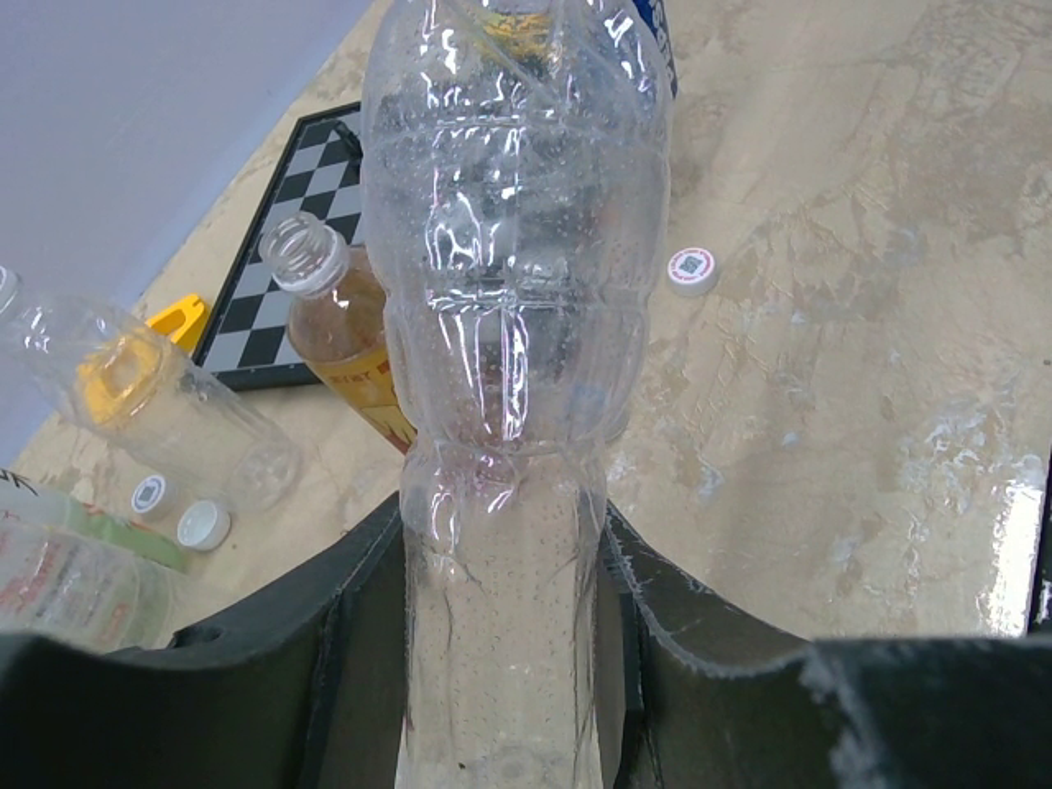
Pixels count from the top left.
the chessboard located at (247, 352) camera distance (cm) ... 47.6
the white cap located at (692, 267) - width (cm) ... 2.9
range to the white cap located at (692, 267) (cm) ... 39.1
